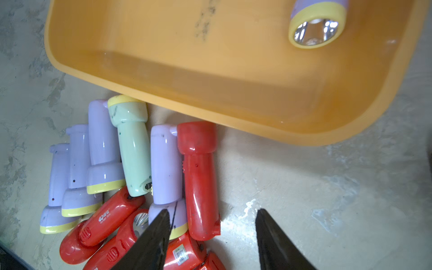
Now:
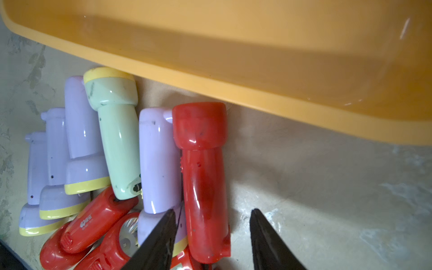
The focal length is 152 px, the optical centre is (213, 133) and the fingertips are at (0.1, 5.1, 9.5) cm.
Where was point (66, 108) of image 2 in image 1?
[90, 124]
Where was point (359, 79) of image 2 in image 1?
[302, 106]
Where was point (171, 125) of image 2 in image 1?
[175, 137]
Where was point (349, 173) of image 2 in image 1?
[302, 170]
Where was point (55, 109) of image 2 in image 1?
[77, 125]
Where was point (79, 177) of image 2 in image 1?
[99, 179]
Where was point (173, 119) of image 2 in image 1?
[177, 133]
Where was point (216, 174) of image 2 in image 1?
[209, 172]
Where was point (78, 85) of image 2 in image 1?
[100, 107]
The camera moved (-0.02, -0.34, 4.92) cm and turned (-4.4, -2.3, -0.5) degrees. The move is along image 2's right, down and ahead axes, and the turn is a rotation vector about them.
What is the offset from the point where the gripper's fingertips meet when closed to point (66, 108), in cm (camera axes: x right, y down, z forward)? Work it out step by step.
Same point in image 1: (90, 124)
Lens distortion: small
Corrected for the turn = (90, 124) rotated by (4.4, 2.3, 0.5) degrees = (99, 112)
Parallax in x = 99 - 66 = 33 px
Pixels from centre = 99 - 213 = -114 px
Depth = (focal length × move right - pixels from centre × move ahead) / parallax = (152 × (-0.02) - (-114) × 4.92) / 33 = (-3.04 - (-560.88)) / 33 = 557.84 / 33 = 16.9 cm
Right of the camera ≈ -16.3 cm
Down from the camera ≈ -2.6 cm
From the fingertips = (right, down, depth) - fingertips = (-16.3, -2.6, 16.9) - (0.1, 5.1, 9.5) = (-16.4, -7.7, 7.4) cm
Between the fingers? no
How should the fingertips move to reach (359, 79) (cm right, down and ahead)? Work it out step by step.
Same point in image 1: (302, 106)
Lens distortion: small
Corrected for the turn = (302, 106) rotated by (4.4, 2.3, 0.5) degrees = (312, 94)
Parallax in x = 312 - 359 = -47 px
Pixels from centre = 312 - 213 = 99 px
Depth = (focal length × move right - pixels from centre × move ahead) / parallax = (152 × (-0.02) - 99 × 4.92) / (-47) = (-3.04 - 487.08) / (-47) = -490.12 / (-47) = 10.4 cm
Right of the camera ≈ 10.1 cm
Down from the camera ≈ -3.4 cm
From the fingertips = (right, down, depth) - fingertips = (10.1, -3.4, 10.4) - (0.1, 5.1, 9.5) = (10.0, -8.5, 0.9) cm
Between the fingers? no
